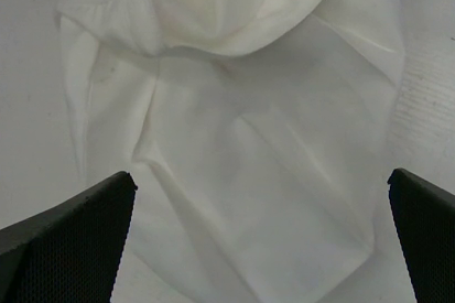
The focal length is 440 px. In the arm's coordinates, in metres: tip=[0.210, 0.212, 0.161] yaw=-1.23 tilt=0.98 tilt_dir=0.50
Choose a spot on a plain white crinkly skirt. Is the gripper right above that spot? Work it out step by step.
Plain white crinkly skirt: pixel (233, 44)
Where the gripper would land: (313, 162)
Error right in the picture: about -0.032 m
Error up in the picture: about 0.062 m
Picture right, in the arm's axes = (cos(yaw), sin(yaw)) = (cos(-1.23), sin(-1.23)) = (0.334, -0.942)
Picture up, in the arm's axes = (-sin(yaw), cos(yaw)) = (0.942, 0.334)
Move = error right * picture right + error up * picture up = -0.032 * (0.334, -0.942) + 0.062 * (0.942, 0.334) = (0.048, 0.051) m
Goal = tip + move = (0.210, 0.212) + (0.048, 0.051) = (0.258, 0.263) m
Distance to move = sqrt(0.048^2 + 0.051^2) = 0.070 m
Lined up (within 0.02 m)? 0.070 >= 0.02, so no
